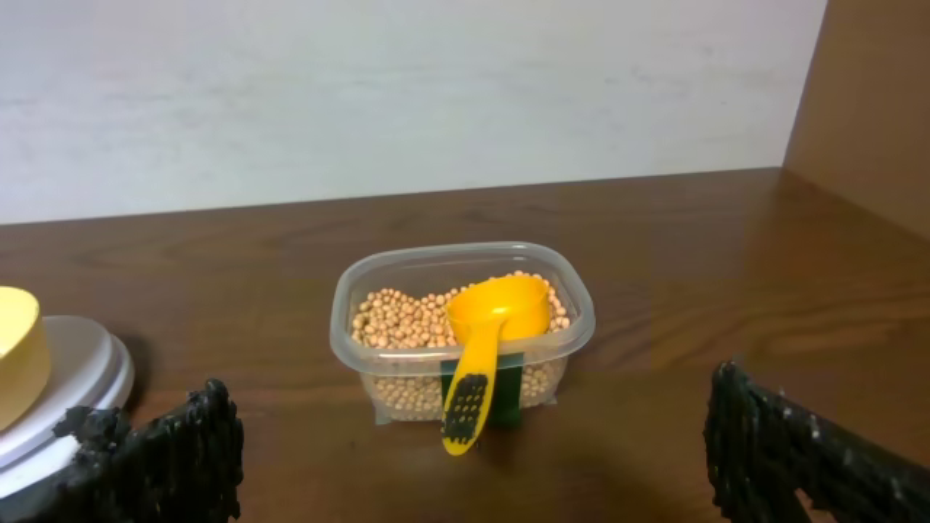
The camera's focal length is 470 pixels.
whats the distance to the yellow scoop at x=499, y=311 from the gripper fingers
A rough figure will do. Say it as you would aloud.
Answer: One hundred eighty-three millimetres
